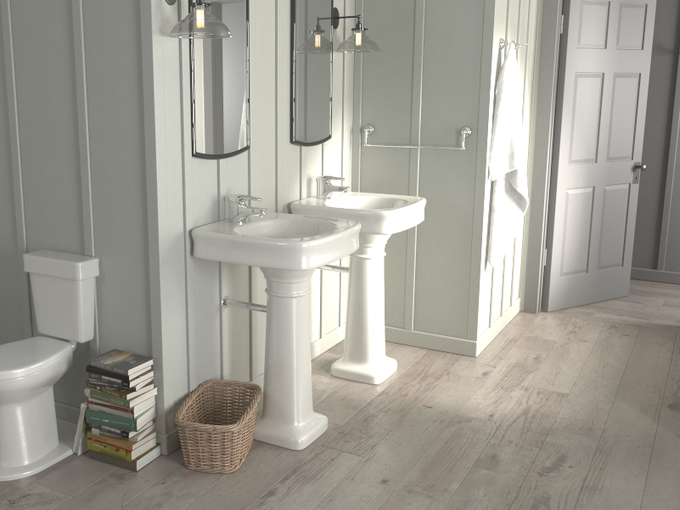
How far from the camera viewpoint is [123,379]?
277cm

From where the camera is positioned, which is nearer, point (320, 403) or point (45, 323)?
point (45, 323)

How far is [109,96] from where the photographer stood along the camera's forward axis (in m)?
2.77

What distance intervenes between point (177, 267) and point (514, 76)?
2141mm

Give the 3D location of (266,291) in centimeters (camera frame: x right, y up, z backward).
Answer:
(-30, -15, -305)

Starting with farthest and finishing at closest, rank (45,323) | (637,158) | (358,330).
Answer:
1. (637,158)
2. (358,330)
3. (45,323)

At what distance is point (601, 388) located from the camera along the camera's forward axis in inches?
152

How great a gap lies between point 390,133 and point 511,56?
2.41 feet

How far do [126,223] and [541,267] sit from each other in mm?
3052

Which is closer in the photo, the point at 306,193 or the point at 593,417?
the point at 593,417

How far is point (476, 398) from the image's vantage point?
145 inches

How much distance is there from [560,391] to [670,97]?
2.95m

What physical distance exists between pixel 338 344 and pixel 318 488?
5.29 feet

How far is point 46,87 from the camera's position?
2907mm

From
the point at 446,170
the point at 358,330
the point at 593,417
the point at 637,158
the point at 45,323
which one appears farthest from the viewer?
the point at 637,158

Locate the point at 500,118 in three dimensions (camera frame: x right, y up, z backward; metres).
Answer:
(0.83, 0.71, -4.00)

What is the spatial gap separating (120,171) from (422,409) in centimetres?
174

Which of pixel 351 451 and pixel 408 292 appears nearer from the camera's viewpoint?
pixel 351 451

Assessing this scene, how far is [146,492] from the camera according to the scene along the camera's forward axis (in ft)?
8.85

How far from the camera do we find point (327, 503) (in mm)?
2695

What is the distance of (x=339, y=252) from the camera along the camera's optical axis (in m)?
2.95

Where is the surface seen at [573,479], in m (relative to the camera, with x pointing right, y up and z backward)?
(0.87, -0.84, -2.96)

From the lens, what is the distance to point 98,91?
110 inches
